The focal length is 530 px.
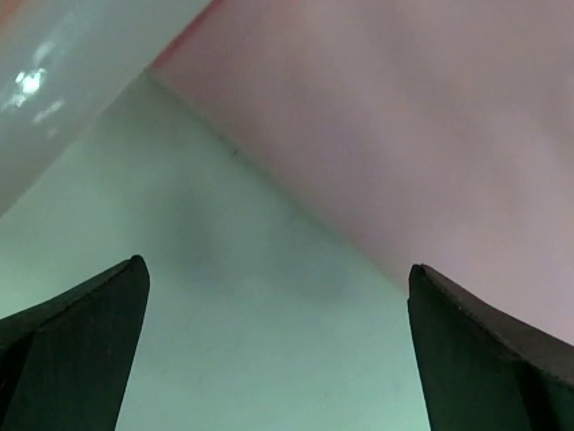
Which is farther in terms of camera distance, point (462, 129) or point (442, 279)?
point (462, 129)

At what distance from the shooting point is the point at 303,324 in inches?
8.92

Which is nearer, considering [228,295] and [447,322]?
[447,322]

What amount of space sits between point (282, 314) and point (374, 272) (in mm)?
42

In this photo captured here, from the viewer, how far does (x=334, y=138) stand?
0.619ft

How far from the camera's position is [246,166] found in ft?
0.615

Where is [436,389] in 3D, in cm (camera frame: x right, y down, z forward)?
(3.4, 4.0, 12.1)

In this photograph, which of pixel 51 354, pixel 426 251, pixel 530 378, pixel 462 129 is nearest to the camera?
pixel 530 378

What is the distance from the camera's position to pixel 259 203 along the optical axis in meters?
0.195

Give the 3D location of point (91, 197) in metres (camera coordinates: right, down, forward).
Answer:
(-0.067, -0.006, 0.182)

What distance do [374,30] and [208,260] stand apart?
0.102 meters

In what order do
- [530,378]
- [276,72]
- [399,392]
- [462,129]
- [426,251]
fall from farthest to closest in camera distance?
[399,392], [426,251], [462,129], [276,72], [530,378]

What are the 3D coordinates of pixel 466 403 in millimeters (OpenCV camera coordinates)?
(34, 35, 98)

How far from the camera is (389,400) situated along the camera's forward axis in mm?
260

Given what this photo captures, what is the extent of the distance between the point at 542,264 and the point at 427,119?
0.318 ft

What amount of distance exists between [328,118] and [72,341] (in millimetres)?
115

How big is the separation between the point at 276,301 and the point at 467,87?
0.111 metres

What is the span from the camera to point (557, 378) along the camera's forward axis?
0.070 m

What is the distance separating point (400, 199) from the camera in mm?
206

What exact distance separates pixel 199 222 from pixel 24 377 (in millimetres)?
111

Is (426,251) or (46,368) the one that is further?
(426,251)

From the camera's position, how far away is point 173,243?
0.643 ft

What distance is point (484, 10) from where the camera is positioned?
0.581 feet
